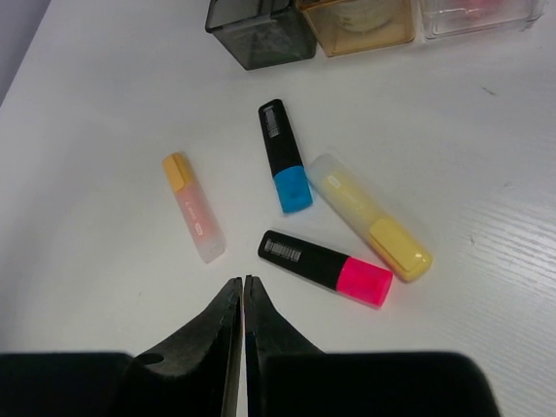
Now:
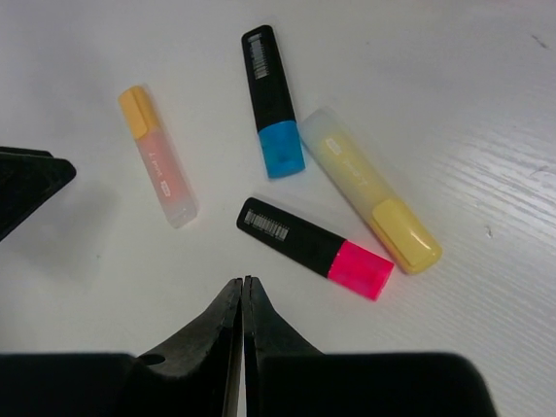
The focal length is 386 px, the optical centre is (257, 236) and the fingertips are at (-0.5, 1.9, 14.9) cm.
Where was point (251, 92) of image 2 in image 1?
[266, 148]
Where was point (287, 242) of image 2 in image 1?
[300, 263]
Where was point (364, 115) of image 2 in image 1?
[358, 157]
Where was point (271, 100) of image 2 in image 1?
[283, 152]
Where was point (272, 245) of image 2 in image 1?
[288, 267]
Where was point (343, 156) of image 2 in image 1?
[342, 188]
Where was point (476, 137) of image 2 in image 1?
[449, 165]
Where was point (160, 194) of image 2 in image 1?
[194, 234]
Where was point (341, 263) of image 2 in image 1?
[346, 277]
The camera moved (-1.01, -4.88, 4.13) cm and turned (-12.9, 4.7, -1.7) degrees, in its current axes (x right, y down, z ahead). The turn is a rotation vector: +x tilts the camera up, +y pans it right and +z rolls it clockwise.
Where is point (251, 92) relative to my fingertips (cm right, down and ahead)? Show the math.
In image 1: (266, 148)
Lens distortion: small
With the camera's turn undone = (266, 148) rotated by (12.9, -4.7, 1.7) degrees = (238, 50)
Shift in y = 50 - 92 = -42 px
Pixels from centre = 50 - 236 = -186 px
Depth = (focal length × move down - pixels from centre × move ahead) / shift = (386 × (-4.88) - (-186) × 4.13) / (-42) = (-1883.68 - (-768.18)) / (-42) = -1115.5 / (-42) = 26.6 cm
Right of the camera = (x - centre x) × depth / focal length = (251 - 257) × 26.6 / 386 = -0.4 cm
Down from the camera = (y - centre y) × depth / focal length = (92 - 236) × 26.6 / 386 = -9.9 cm
From the fingertips = (right, down, depth) - fingertips = (-0.4, -9.9, 26.6) - (-0.5, 1.9, 14.9) = (0.1, -11.8, 11.7) cm
If I closed now, would that point be between the fingertips? no
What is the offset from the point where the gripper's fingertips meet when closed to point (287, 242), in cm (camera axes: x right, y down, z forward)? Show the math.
In image 1: (300, 263)
Lens distortion: small
With the camera's turn undone = (300, 263) rotated by (12.9, -4.7, 1.7) degrees = (269, 176)
Shift in y = 176 - 242 = -66 px
Pixels from centre = 176 - 236 = -60 px
Depth = (focal length × move down - pixels from centre × move ahead) / shift = (386 × (-4.88) - (-60) × 4.13) / (-66) = (-1883.68 - (-247.8)) / (-66) = -1635.88 / (-66) = 24.8 cm
Right of the camera = (x - centre x) × depth / focal length = (287 - 257) × 24.8 / 386 = 1.9 cm
Down from the camera = (y - centre y) × depth / focal length = (242 - 236) × 24.8 / 386 = 0.4 cm
From the fingertips = (right, down, depth) - fingertips = (1.9, 0.4, 24.8) - (-0.5, 1.9, 14.9) = (2.4, -1.5, 9.9) cm
If I closed now, would that point be between the fingertips? no
